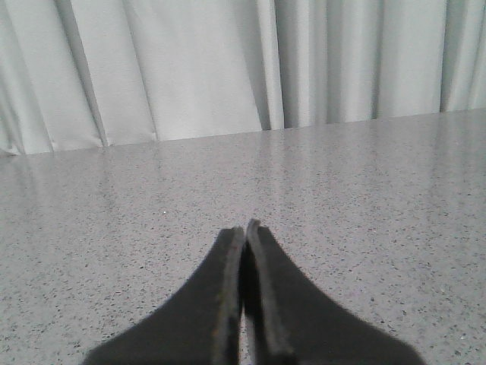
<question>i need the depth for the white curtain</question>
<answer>approximately 63.1 cm</answer>
